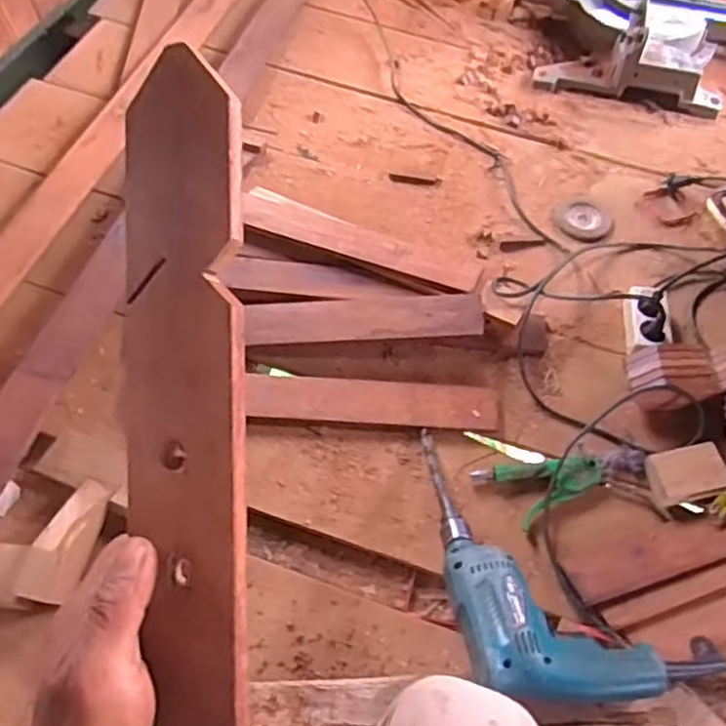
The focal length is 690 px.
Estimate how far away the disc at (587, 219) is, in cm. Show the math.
Endpoints: (554, 221), (612, 221)
Actual size ≈ 9.2 cm
Size in the image = 612 - 554 = 58 px
Depth = focal length * actual size / size in the image = 690 * 9.2 / 58 = 109.4 cm
